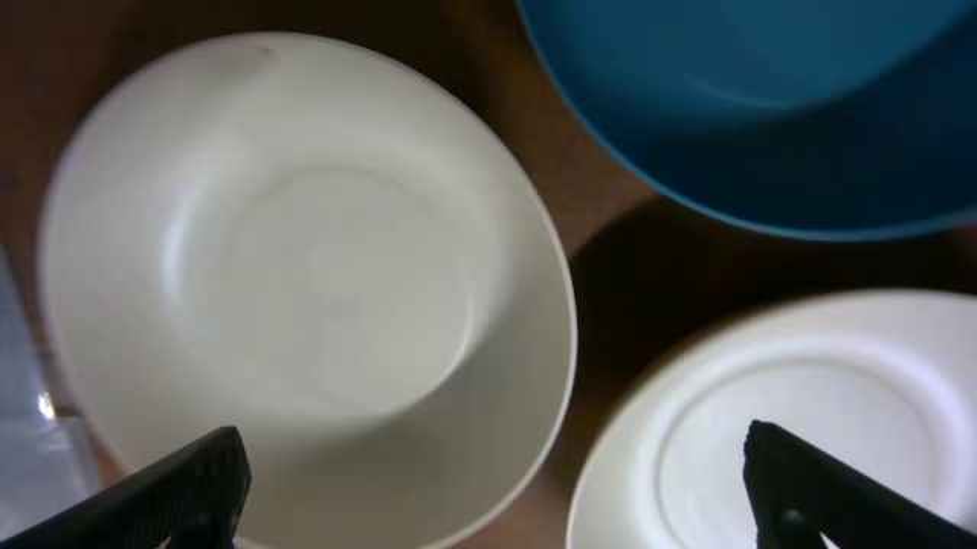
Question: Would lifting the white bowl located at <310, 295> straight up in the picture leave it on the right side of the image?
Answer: no

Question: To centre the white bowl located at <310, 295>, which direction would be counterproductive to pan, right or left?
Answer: right

